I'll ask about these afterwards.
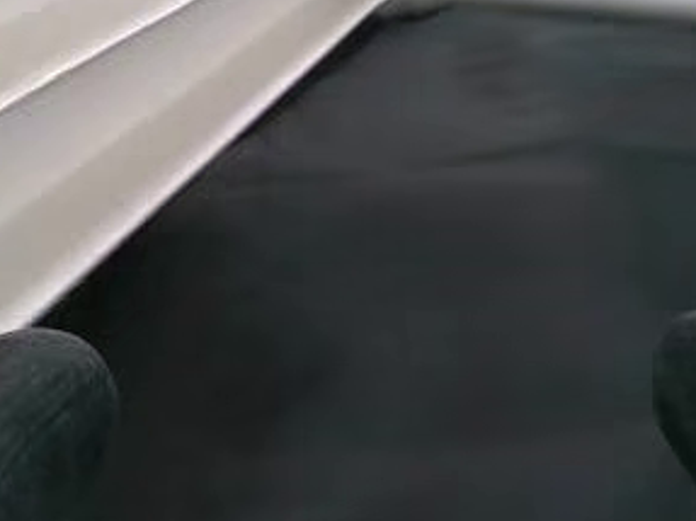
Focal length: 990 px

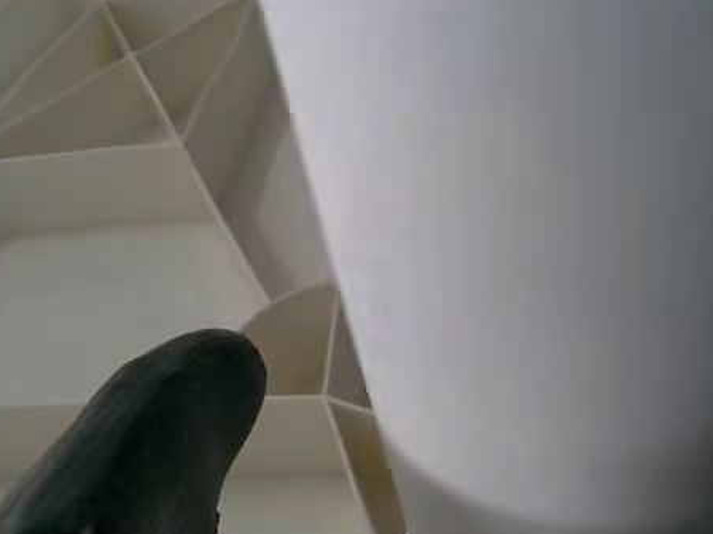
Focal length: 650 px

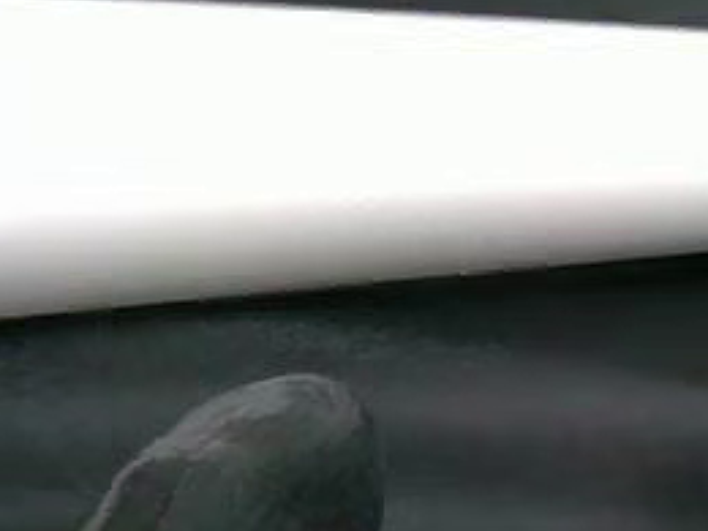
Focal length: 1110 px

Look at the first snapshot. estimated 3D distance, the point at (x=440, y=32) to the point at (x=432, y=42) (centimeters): 1.4
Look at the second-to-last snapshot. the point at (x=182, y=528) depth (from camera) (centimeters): 7.1
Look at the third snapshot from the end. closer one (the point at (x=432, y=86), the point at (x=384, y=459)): point at (x=384, y=459)
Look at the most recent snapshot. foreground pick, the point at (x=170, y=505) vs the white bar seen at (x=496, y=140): point at (x=170, y=505)
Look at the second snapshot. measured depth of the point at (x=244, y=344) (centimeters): 9.6
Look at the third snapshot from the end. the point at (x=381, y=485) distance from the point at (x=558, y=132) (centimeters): 19.9
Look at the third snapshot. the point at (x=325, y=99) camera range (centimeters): 14.0
